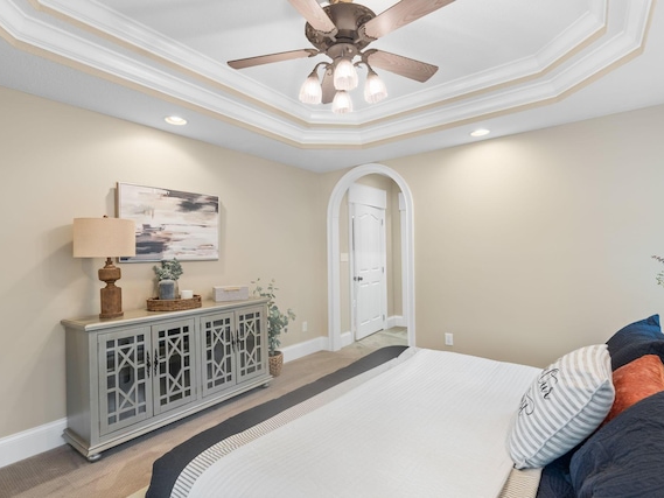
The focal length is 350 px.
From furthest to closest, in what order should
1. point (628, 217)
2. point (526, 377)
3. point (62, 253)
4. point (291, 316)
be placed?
point (291, 316), point (628, 217), point (62, 253), point (526, 377)

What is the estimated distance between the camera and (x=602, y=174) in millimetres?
2907

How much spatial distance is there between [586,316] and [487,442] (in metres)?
2.36

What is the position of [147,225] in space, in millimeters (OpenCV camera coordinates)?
(-1516, -191, 2816)

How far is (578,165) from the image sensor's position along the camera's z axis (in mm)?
3008

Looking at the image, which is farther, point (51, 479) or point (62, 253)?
point (62, 253)

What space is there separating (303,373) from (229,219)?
69.7 inches

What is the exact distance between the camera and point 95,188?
255 centimetres

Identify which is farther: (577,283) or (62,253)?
(577,283)

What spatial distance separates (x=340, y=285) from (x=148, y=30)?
3323 millimetres

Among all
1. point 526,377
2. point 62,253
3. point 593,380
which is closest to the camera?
point 593,380

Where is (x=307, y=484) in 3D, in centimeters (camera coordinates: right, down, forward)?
(-7, 66, 98)

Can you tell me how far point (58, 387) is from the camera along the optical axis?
2.34m

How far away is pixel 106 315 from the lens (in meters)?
2.36

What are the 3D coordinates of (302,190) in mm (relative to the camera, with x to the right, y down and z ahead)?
(-375, -738, 4402)

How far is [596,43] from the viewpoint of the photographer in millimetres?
2153

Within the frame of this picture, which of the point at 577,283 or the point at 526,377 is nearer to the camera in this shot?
the point at 526,377

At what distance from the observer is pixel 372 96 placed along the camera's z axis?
195 cm

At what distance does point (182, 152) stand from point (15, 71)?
1250 mm

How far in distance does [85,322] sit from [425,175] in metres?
3.30

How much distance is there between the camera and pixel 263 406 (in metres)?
1.54

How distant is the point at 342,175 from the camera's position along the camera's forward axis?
14.4 feet

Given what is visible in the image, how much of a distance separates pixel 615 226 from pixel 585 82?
3.91 feet
